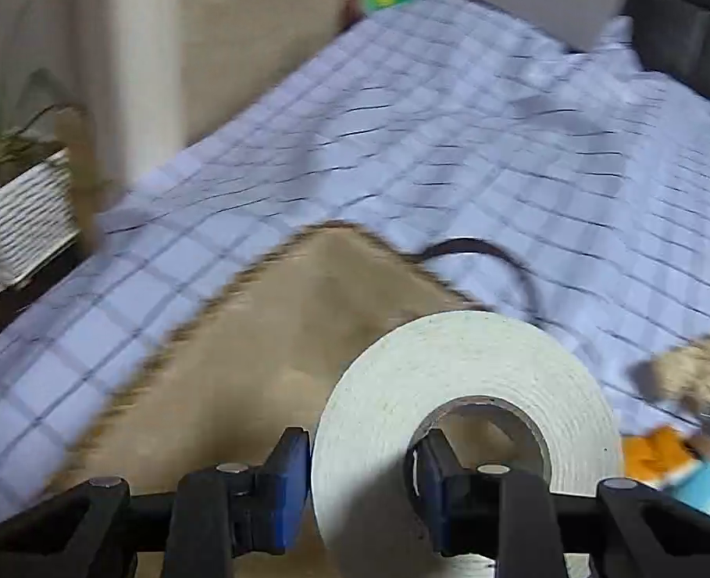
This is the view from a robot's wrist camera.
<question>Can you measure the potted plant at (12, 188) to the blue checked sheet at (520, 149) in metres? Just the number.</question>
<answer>0.499</answer>
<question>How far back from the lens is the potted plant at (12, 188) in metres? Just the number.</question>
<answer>0.494</answer>
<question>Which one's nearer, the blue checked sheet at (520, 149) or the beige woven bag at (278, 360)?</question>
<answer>beige woven bag</answer>
